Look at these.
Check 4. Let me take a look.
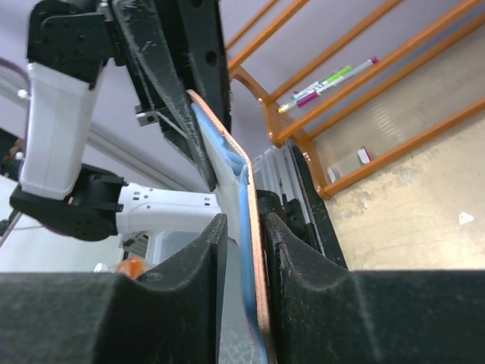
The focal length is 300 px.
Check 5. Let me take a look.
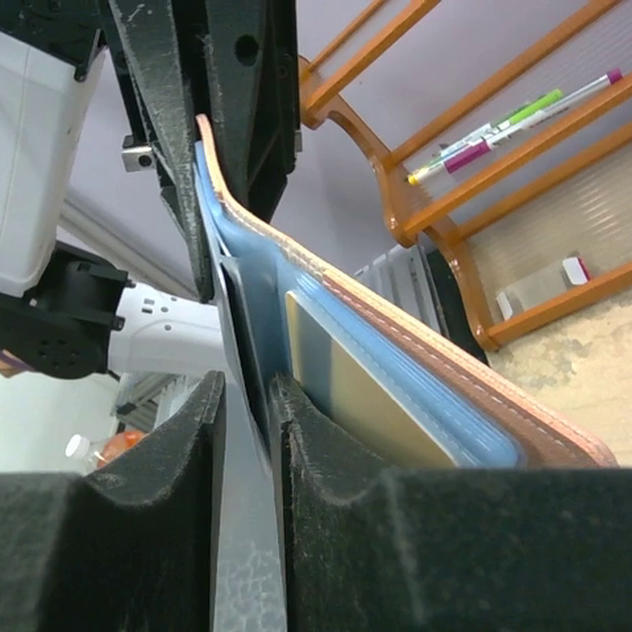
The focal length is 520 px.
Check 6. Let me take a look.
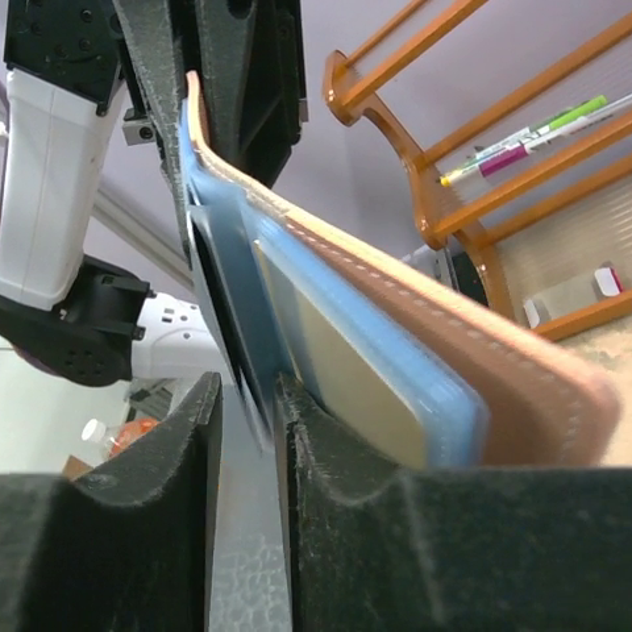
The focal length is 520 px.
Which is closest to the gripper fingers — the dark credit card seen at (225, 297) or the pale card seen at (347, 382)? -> closer: the dark credit card
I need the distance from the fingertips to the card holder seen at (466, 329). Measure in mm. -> About 78 mm from the card holder seen at (466, 329).
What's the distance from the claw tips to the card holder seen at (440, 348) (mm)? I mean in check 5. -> About 68 mm straight-line.
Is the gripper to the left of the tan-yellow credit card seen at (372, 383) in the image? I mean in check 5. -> yep
